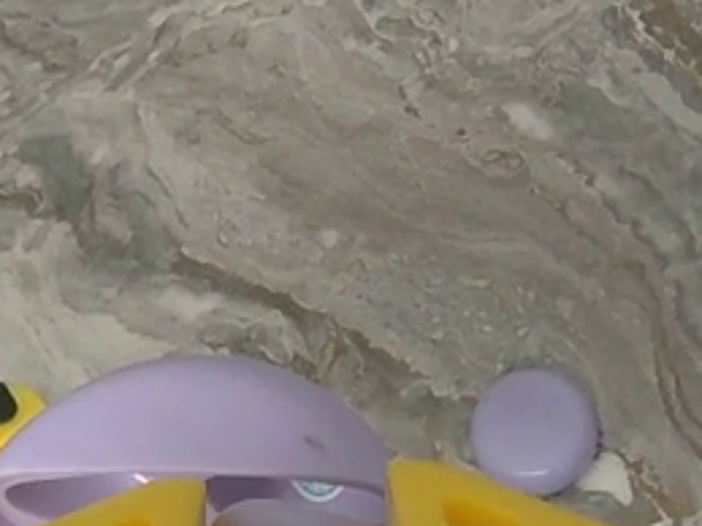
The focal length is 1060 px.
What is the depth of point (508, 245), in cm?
48.7
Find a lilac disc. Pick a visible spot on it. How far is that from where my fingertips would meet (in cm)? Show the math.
Where the fingertips would meet: pixel (294, 524), depth ~ 9.3 cm
Lilac disc: pixel (535, 429), depth ~ 41.1 cm
Forward = object depth - fingertip depth = 41.1 - 9.3 = 31.8 cm
Right of the fingertips ~ 9.7 cm
Down from the fingertips ~ 8.4 cm
Distance = sqrt(forward**2 + right**2 + down**2) = sqrt(31.8**2 + 9.7**2 + 8.4**2) = 34.3 cm
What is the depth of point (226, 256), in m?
0.554
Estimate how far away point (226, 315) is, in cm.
53.1
